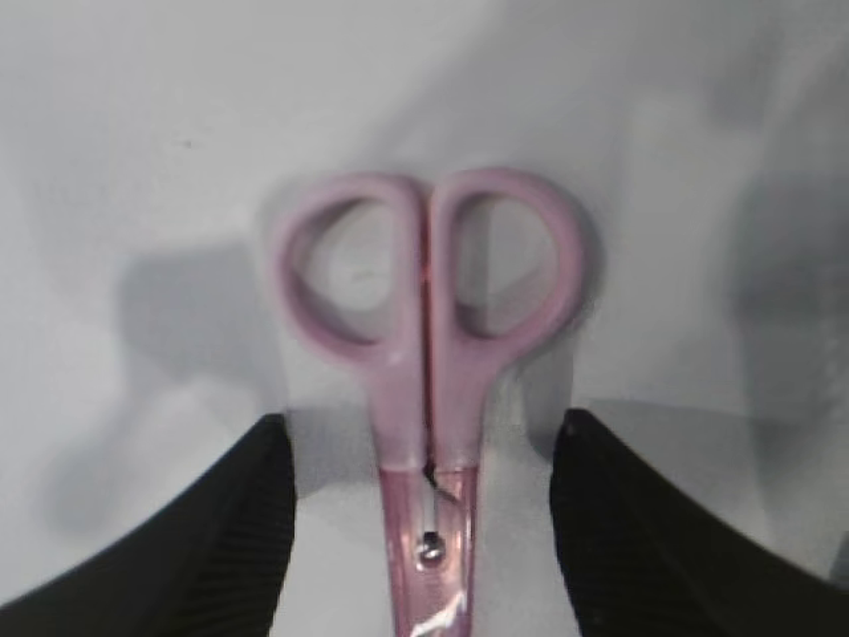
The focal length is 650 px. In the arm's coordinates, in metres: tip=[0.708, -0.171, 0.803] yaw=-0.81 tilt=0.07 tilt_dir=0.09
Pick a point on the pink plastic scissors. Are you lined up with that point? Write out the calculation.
Pink plastic scissors: pixel (429, 332)
Spot straight below the gripper: (421, 429)
Error right in the picture ≈ 0.002 m
Error up in the picture ≈ 0.019 m
Picture right, in the arm's axes = (cos(yaw), sin(yaw)) = (cos(-0.81), sin(-0.81)) = (0.689, -0.724)
Picture up, in the arm's axes = (-sin(yaw), cos(yaw)) = (0.724, 0.689)
Move = error right × picture right + error up × picture up = 0.002 × (0.689, -0.724) + 0.019 × (0.724, 0.689) = (0.015, 0.012) m
Goal = tip + move = (0.708, -0.171) + (0.015, 0.012) = (0.723, -0.159) m
Length of the move = √(0.015² + 0.012²) = 0.019 m
Lined up (within 0.02 m)? 0.019 < 0.02, so yes
